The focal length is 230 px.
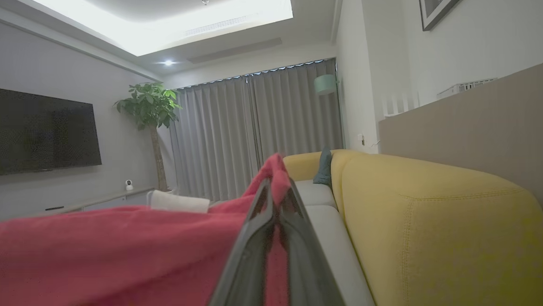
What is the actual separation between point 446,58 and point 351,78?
1361mm

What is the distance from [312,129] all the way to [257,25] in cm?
169.4

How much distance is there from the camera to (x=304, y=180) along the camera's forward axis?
9.244 feet

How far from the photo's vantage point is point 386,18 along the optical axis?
1.693 m

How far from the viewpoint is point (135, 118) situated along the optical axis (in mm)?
3386

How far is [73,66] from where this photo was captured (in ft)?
8.650

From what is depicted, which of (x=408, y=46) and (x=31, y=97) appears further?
(x=31, y=97)

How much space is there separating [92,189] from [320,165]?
265.9 cm

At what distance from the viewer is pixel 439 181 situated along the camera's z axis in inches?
18.80

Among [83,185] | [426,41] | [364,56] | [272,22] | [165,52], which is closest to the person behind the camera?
[426,41]

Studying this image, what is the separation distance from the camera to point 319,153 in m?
2.883

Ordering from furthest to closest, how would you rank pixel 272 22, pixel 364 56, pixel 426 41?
pixel 272 22 → pixel 364 56 → pixel 426 41

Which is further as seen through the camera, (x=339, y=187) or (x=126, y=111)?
(x=126, y=111)

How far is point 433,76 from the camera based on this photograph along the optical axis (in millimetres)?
1336

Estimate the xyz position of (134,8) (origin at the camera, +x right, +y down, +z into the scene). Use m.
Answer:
(-1.606, -1.697, 2.739)

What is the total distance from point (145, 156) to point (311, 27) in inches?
122.55

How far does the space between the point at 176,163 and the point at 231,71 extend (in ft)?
6.366

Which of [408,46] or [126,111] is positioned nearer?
[408,46]

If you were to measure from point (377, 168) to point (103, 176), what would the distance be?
3.170 meters

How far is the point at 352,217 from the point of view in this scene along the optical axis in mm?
1089

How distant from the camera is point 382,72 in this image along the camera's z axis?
1697mm

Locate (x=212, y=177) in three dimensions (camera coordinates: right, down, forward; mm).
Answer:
(-1062, 442, 4118)

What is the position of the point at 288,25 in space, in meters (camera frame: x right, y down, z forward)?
(0.235, -1.743, 3.201)
